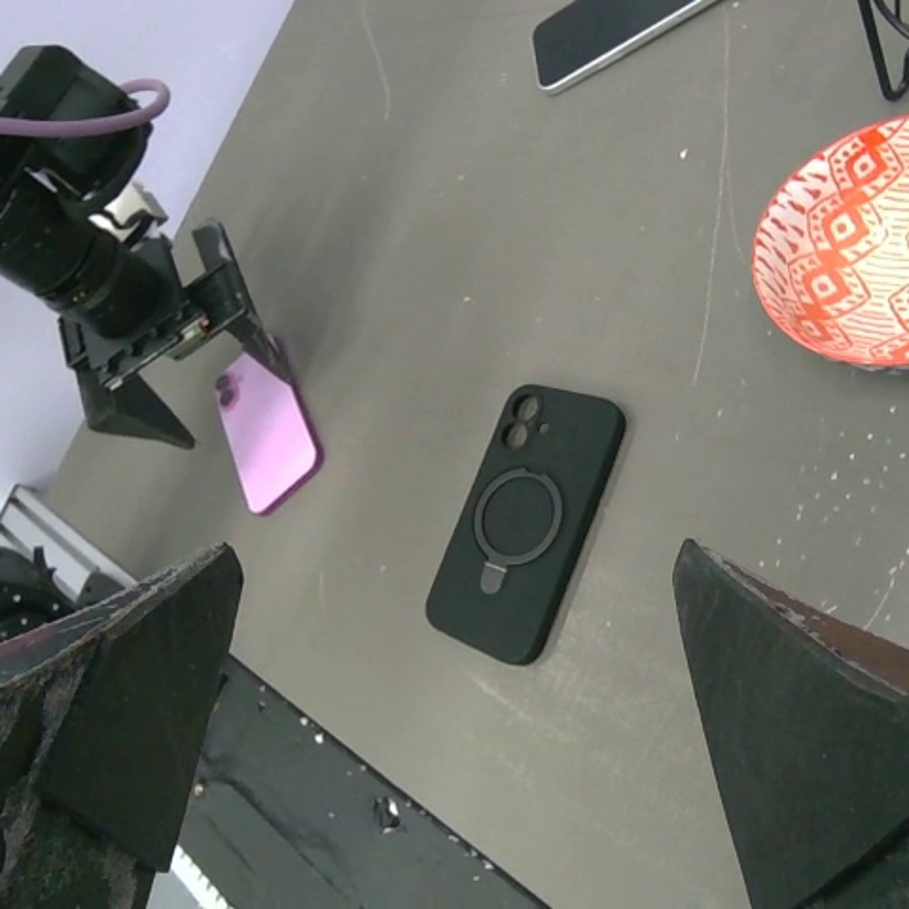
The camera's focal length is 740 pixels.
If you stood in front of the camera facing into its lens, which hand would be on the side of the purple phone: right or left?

right

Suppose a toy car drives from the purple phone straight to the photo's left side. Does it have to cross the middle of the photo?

no

